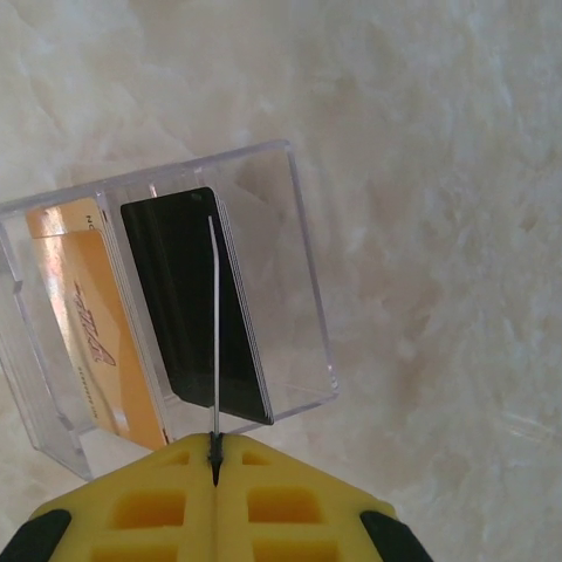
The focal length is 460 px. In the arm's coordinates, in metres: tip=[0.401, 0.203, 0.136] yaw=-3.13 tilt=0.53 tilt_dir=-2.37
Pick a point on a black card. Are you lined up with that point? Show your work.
Black card: pixel (192, 305)
Where the gripper would land: (135, 371)
Gap right in the image ≈ 0.022 m
Gap up in the image ≈ 0.022 m
Image right, in the arm's axes = (cos(yaw), sin(yaw)) = (cos(-3.13), sin(-3.13)) = (-1.000, -0.012)
Image up, in the arm's axes = (-sin(yaw), cos(yaw)) = (0.012, -1.000)
Move = gap right · image right + gap up · image up = 0.022 · (-1.000, -0.012) + 0.022 · (0.012, -1.000) = (-0.022, -0.022) m
New position = tip + move = (0.401, 0.203) + (-0.022, -0.022) = (0.379, 0.181) m
Length of the move = √((-0.022)² + (-0.022)²) = 0.031 m
Lined up (within 0.02 m)? 0.031 ≥ 0.02, so no
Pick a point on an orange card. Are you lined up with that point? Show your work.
Orange card: pixel (91, 340)
Where the gripper would land: (135, 371)
Gap right in the image ≈ -0.011 m
Gap up in the image ≈ 0.007 m
Image right, in the arm's axes = (cos(yaw), sin(yaw)) = (cos(-3.13), sin(-3.13)) = (-1.000, -0.012)
Image up, in the arm's axes = (-sin(yaw), cos(yaw)) = (0.012, -1.000)
Move = gap right · image right + gap up · image up = -0.011 · (-1.000, -0.012) + 0.007 · (0.012, -1.000) = (0.011, -0.007) m
New position = tip + move = (0.401, 0.203) + (0.011, -0.007) = (0.412, 0.196) m
Length of the move = √(0.011² + (-0.007)²) = 0.013 m
Lined up (within 0.02 m)? 0.013 < 0.02, so yes
